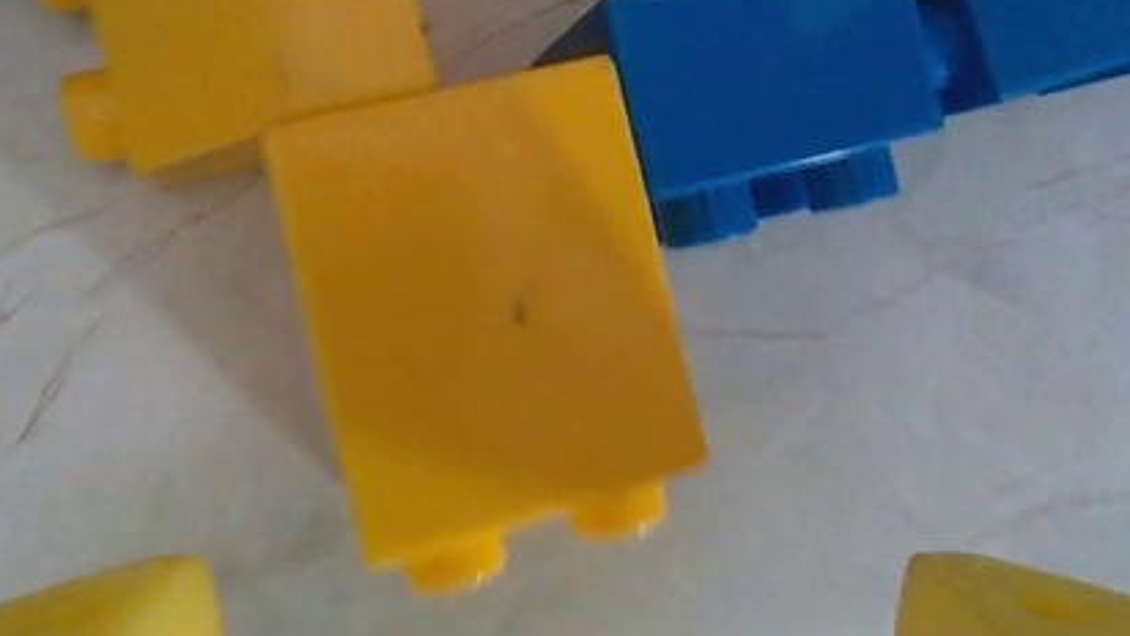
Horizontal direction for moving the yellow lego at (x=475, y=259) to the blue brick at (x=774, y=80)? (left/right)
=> right
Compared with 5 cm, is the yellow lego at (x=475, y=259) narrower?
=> yes
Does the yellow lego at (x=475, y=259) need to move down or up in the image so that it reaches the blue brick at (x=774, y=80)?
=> up
